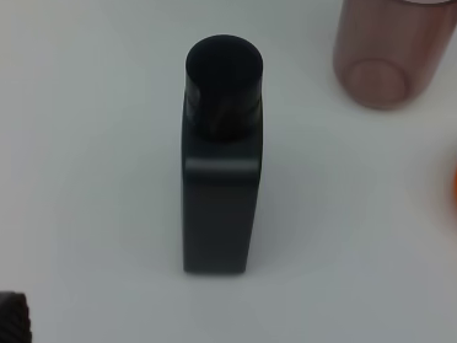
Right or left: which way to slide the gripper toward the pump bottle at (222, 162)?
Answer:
Left
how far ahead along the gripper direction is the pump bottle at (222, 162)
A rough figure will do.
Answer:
Approximately 7 inches
